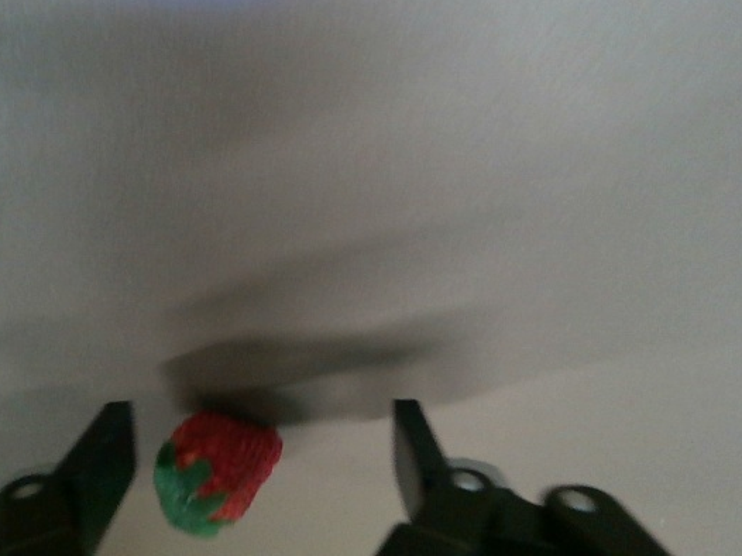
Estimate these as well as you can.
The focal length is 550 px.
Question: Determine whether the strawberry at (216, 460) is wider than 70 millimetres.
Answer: no

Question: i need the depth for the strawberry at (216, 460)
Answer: That's 15.2 centimetres.

